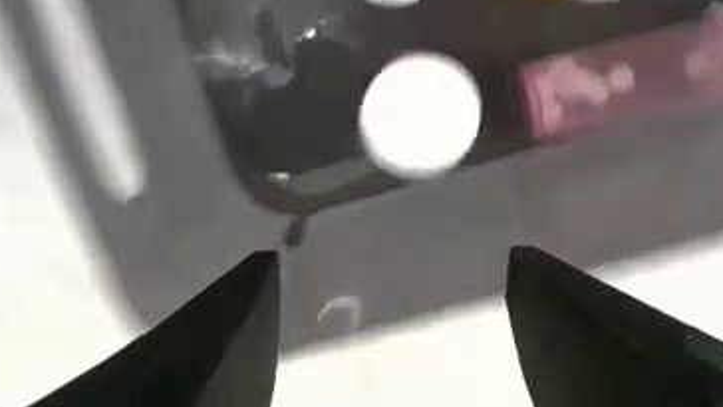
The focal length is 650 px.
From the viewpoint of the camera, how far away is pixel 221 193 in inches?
8.33

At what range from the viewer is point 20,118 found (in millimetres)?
210

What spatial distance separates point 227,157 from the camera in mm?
208

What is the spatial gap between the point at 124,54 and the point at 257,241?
0.07 m

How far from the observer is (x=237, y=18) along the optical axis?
0.645 ft

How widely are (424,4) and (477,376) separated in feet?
0.41

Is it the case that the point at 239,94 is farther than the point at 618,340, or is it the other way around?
the point at 239,94

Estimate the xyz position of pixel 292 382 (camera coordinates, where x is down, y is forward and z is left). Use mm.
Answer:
(62, 228, 24)

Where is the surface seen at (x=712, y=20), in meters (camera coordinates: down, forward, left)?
(-0.053, 0.185, -0.102)

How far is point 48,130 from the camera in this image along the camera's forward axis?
210mm

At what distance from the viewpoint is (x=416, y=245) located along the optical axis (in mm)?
211

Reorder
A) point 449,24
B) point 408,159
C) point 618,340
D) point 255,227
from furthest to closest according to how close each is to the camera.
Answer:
1. point 255,227
2. point 449,24
3. point 408,159
4. point 618,340

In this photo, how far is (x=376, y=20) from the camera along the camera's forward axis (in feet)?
0.64

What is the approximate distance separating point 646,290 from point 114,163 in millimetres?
179

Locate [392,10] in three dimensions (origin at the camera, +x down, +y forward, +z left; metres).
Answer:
(-0.058, 0.193, -0.009)

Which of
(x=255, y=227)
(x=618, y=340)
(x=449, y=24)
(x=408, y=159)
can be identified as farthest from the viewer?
(x=255, y=227)

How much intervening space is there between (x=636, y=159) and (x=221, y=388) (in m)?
0.17

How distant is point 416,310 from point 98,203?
113 mm

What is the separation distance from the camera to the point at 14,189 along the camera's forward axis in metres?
0.22

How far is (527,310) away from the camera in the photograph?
97mm

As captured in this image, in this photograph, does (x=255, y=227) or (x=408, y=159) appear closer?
(x=408, y=159)

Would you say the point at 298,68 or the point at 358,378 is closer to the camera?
the point at 298,68
